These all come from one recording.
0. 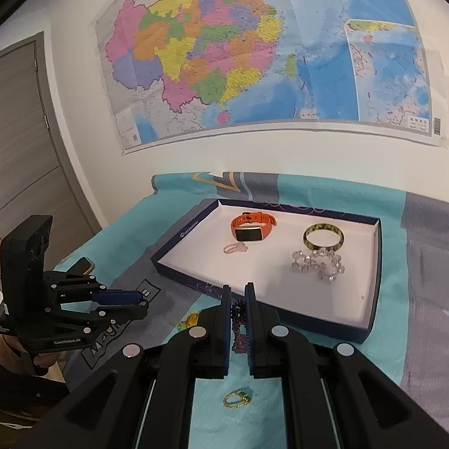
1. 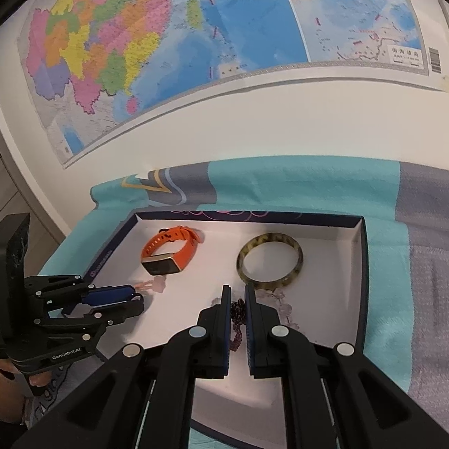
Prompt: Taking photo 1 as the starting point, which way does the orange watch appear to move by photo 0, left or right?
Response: right

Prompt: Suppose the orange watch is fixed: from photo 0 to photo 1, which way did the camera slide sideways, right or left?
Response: right

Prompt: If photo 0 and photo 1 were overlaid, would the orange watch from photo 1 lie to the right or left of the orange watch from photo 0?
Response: left

